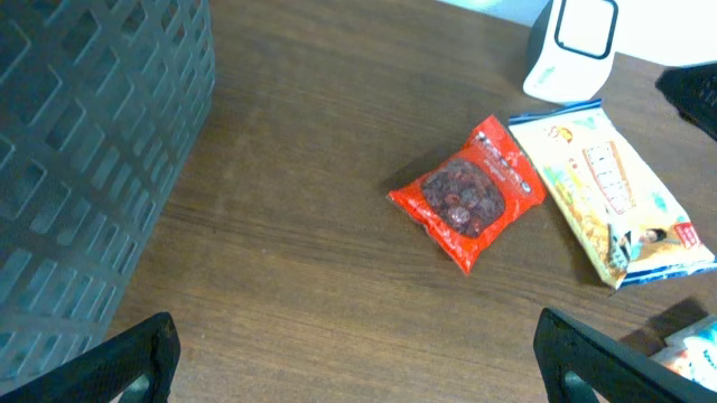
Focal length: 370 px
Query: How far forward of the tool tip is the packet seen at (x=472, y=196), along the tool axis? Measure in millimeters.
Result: about 276 millimeters
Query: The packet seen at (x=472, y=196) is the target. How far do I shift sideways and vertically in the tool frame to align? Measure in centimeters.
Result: right: 11.8 centimeters; down: 9.0 centimeters
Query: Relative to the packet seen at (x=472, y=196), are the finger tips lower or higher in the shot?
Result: lower
